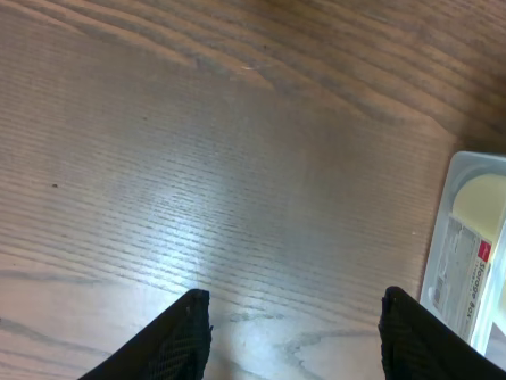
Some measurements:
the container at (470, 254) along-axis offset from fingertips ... 0.134 m.
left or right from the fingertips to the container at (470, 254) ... Right.
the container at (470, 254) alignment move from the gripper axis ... 0.127 m to the right; 0.088 m down.
